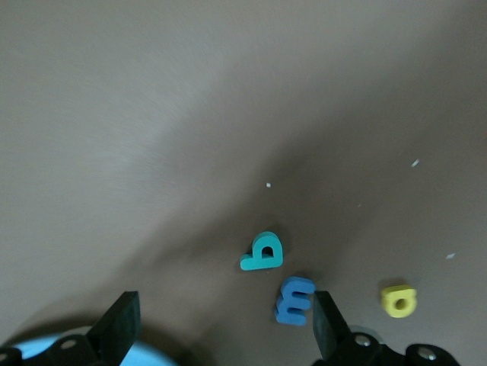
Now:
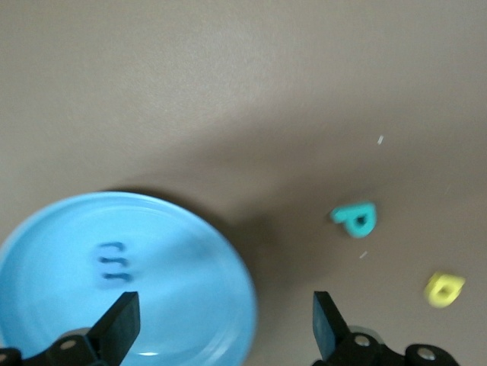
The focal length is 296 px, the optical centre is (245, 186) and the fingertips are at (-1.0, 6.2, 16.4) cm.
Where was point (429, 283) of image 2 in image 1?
[383, 298]
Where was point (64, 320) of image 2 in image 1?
out of view
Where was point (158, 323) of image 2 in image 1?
out of view
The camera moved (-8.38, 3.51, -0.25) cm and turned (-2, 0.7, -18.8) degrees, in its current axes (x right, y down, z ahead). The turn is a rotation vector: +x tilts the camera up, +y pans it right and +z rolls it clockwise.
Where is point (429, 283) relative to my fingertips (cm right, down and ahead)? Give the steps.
Same point in image 1: (383, 298)
Lens distortion: small
With the camera's turn undone = (383, 298) rotated by (2, -0.7, 18.8) degrees = (336, 323)
Shift in x = 336 − 429 = -93 px
Pixels from centre = 336 − 245 = 91 px
Depth = (focal length × move right − pixels from centre × move ahead) / shift = (296 × (-8.38) − 91 × (-0.25)) / (-93) = (-2480.48 − (-22.75)) / (-93) = -2457.73 / (-93) = 26.4 cm
Right of the camera ≈ 16.6 cm
Down from the camera ≈ 8.8 cm
From the fingertips = (right, down, depth) − fingertips = (16.6, 8.8, 26.4) − (-1.0, 6.2, 16.4) = (17.6, 2.6, 10.0) cm
Would closing now pinch that exact spot? no
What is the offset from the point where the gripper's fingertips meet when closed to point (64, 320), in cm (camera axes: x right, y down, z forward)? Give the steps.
Same point in image 1: out of view, so can't triangulate
Depth by eye ≈ 24.1 cm
Right of the camera ≈ -15.0 cm
Down from the camera ≈ 11.1 cm
From the fingertips = (right, down, depth) − fingertips = (-15.0, 11.1, 24.1) − (-1.0, 6.2, 16.4) = (-14.0, 4.9, 7.7) cm
Would closing now pinch that exact spot? no
